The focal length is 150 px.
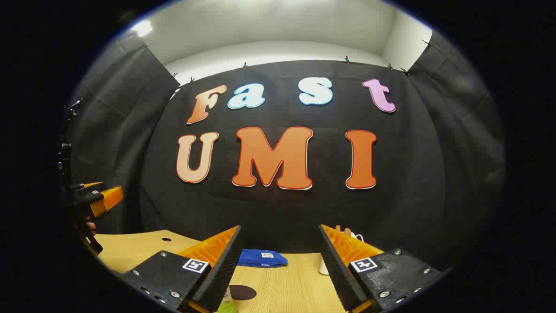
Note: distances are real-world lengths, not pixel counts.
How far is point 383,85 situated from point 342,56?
510 millimetres

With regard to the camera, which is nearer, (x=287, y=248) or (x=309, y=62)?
(x=287, y=248)

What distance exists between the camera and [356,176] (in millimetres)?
556

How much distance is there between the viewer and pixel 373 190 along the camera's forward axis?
20.87 inches

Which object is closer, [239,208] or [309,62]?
[239,208]

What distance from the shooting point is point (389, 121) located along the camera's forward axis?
0.61 m

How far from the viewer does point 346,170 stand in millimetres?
576

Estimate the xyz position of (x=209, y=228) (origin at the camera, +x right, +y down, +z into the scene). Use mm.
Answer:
(-329, 388, 588)

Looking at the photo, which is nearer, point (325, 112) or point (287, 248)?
point (287, 248)

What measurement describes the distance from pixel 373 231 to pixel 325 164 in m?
0.41

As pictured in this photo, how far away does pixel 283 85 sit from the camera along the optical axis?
784mm

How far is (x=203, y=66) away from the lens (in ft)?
4.01

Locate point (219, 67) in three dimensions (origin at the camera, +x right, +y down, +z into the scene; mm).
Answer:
(-572, -1006, 1160)

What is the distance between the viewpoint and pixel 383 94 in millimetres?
658

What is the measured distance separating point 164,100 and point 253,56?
0.94m

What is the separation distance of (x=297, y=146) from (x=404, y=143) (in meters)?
0.55

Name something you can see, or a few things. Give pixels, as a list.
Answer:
- yellow-green bottle cap (227,308)
- dark brown round coaster (242,292)

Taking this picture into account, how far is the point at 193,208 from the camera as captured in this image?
62.0 cm
